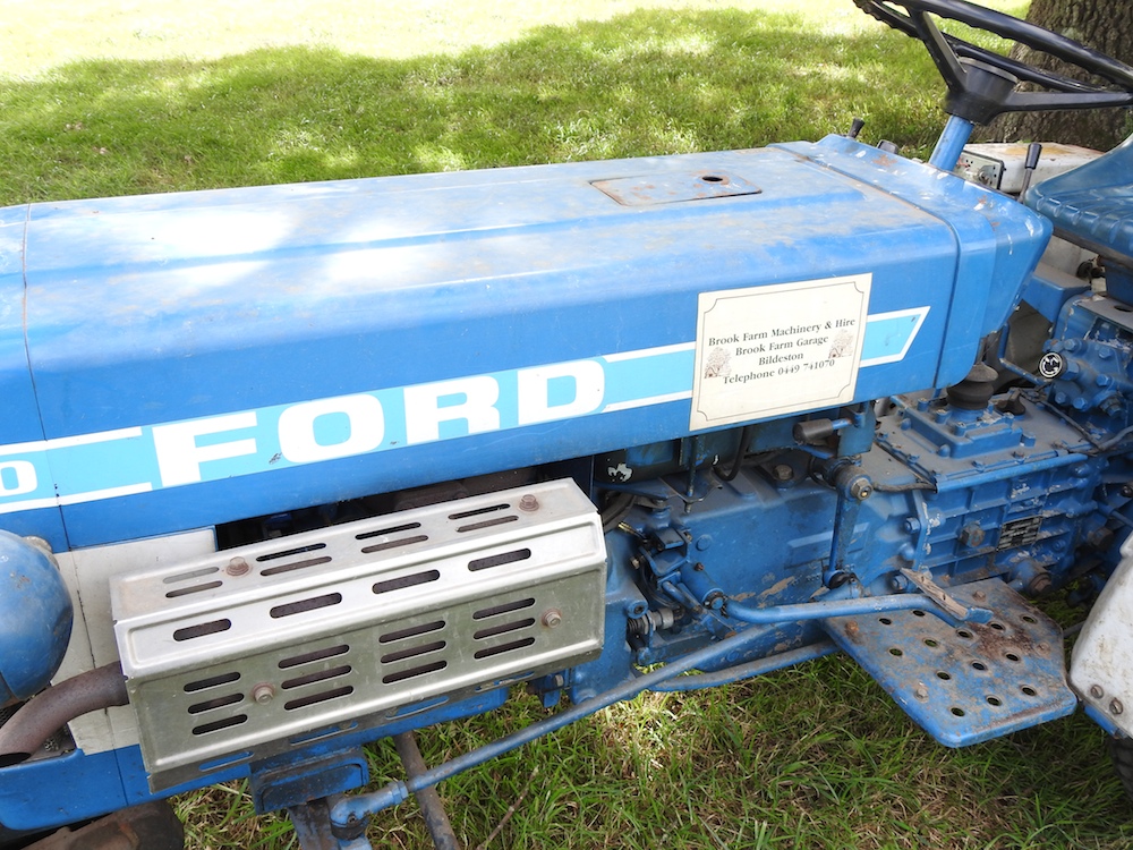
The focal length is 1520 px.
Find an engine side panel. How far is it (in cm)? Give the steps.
Location: (456, 321)
Edge pixels: (35, 384), (1042, 234)
Apparent span = √((1042 − 35)² + (384 − 234)²) = 1018 px
True span ≈ 101.5 cm
Depth = focal length × true span ÷ apparent span = 1520 × 101.5 ÷ 1018 = 151.6 cm
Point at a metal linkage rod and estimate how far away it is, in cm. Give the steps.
Location: (528, 734)
Edge pixels: (331, 819), (766, 629)
Apparent span = √((766 − 331)² + (819 − 629)²) = 475 px
True span ≈ 52.9 cm
Depth = focal length × true span ÷ apparent span = 1520 × 52.9 ÷ 475 = 169.3 cm
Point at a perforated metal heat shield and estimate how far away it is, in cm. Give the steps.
Location: (356, 626)
Edge pixels: (128, 687), (604, 554)
Apparent span = √((604 − 128)² + (687 − 554)²) = 494 px
True span ≈ 46.4 cm
Depth = focal length × true span ÷ apparent span = 1520 × 46.4 ÷ 494 = 142.8 cm
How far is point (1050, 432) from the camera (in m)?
2.074
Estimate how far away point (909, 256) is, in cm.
161.4
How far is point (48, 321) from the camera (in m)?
1.389
